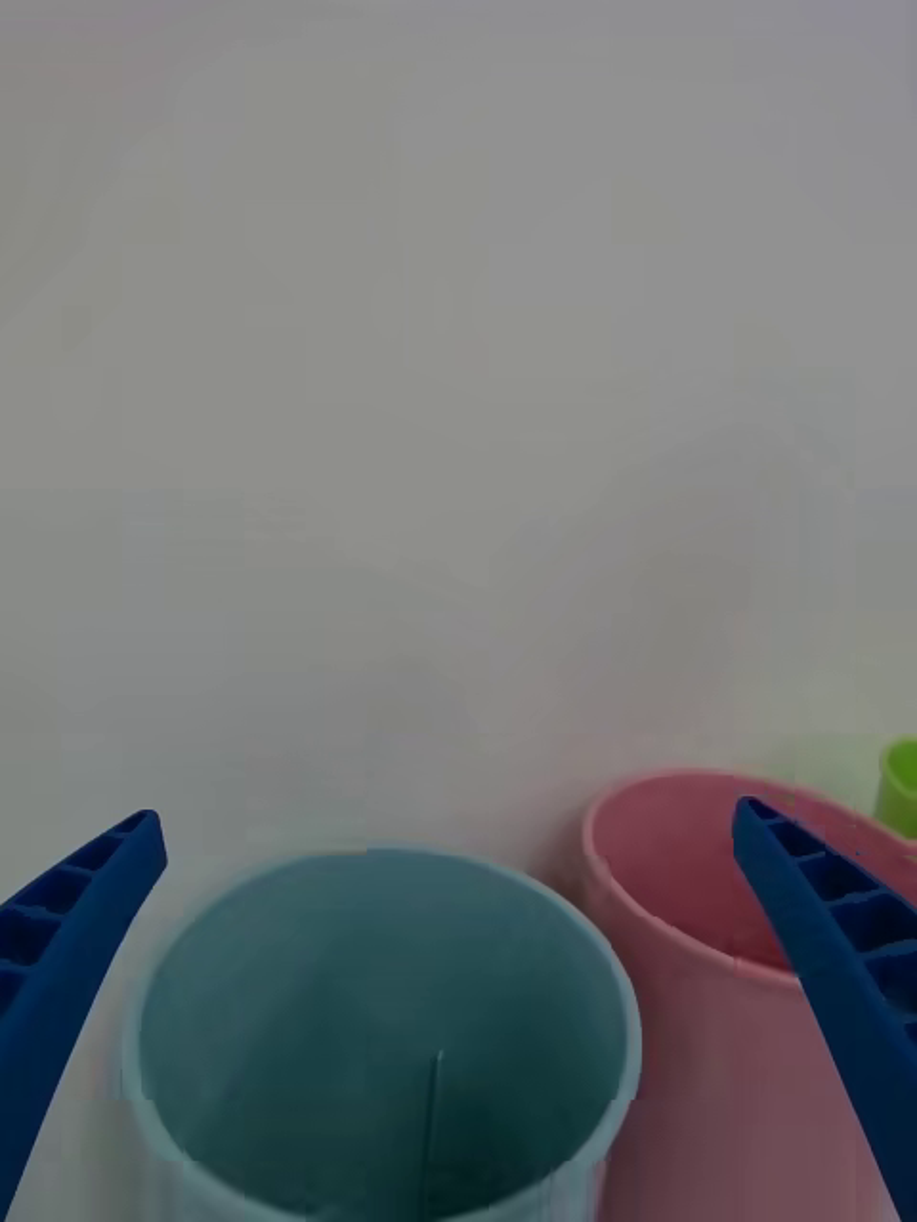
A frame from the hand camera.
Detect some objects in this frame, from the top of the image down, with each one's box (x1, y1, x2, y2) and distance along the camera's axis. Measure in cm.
- pink plastic cup: [579, 771, 917, 1222], 29.6 cm
- teal plastic cup: [122, 850, 640, 1222], 33.7 cm

